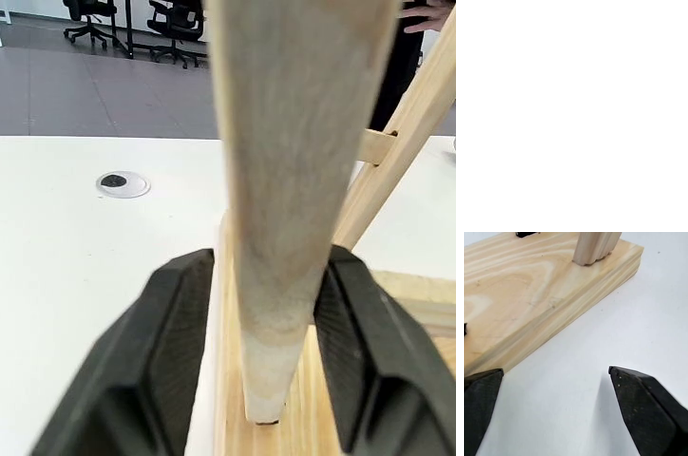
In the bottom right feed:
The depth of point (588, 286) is 5.3in.
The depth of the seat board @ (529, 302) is 4.3in.
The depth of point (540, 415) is 3.7in.
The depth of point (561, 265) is 5.7in.
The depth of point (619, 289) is 7.2in.
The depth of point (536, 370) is 4.4in.
